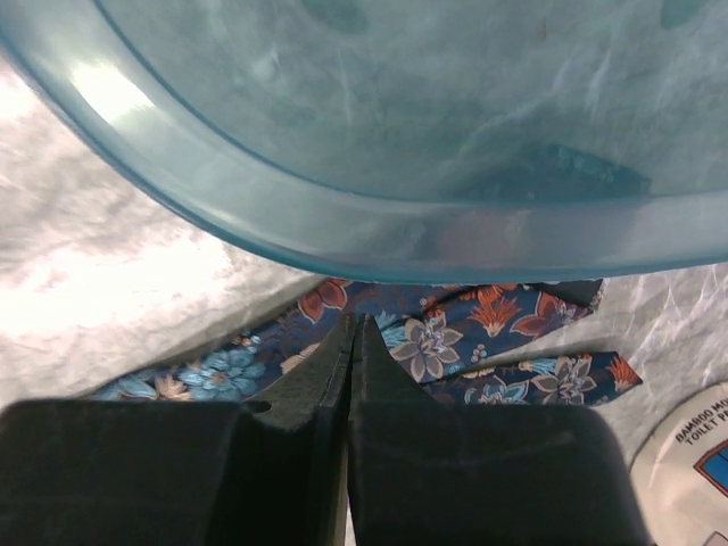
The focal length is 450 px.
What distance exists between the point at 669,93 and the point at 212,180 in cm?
17.7

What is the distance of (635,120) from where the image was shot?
17.6 cm

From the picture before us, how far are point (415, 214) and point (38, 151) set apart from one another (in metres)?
0.125

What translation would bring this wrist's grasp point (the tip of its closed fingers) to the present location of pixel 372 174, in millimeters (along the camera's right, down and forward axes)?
(5, -54, 15)

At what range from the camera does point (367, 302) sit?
7.02 inches

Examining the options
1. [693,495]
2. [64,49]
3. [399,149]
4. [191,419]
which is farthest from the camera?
[693,495]

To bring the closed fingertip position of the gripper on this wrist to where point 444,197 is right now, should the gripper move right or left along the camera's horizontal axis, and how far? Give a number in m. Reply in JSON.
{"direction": "right", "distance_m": 0.033}

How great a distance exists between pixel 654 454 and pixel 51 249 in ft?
1.021

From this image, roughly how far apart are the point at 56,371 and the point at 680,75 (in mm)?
269

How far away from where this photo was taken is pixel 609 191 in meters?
0.185

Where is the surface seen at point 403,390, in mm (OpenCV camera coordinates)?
(6, 23, 85)

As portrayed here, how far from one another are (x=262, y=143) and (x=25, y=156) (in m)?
0.073

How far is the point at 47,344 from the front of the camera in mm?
166

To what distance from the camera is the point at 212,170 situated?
0.149m

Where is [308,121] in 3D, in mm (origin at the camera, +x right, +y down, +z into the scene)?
(-22, -51, 152)

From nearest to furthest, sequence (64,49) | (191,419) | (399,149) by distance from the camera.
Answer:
1. (191,419)
2. (64,49)
3. (399,149)

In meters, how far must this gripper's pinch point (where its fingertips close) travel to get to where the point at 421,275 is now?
0.032

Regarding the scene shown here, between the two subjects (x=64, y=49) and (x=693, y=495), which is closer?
(x=64, y=49)

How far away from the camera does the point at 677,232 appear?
0.625 feet

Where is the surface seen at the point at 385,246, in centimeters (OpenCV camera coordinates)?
(0.5, -0.9, 16.3)

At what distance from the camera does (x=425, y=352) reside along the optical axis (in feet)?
0.637

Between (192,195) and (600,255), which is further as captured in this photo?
(600,255)

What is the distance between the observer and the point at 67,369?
17.2cm

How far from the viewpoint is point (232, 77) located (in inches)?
5.58

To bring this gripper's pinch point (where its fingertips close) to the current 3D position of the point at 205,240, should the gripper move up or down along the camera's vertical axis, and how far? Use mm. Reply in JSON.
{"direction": "up", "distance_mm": 29}

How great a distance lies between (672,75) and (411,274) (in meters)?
0.129

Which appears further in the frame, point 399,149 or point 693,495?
point 693,495
